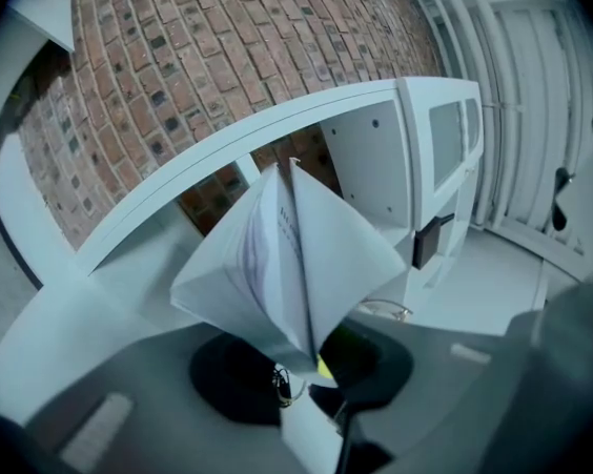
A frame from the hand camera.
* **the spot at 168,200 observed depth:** 12.6 cm
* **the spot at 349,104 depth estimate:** 15.2 cm
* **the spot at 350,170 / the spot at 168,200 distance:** 38.7 cm
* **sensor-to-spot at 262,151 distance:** 40.7 cm
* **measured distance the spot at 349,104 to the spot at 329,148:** 25.1 cm
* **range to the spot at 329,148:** 38.9 cm
